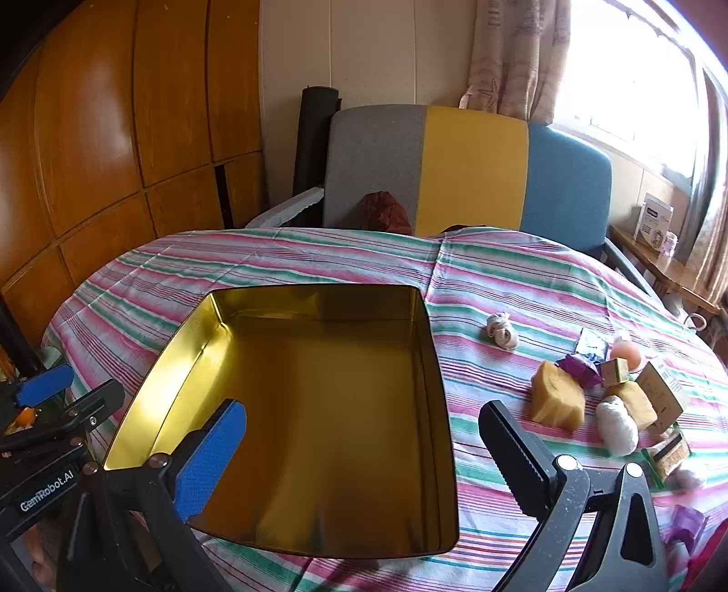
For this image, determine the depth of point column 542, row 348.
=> ~31.9 cm.
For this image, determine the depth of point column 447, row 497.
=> ~15.3 cm.
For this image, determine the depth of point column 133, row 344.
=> ~32.9 cm.
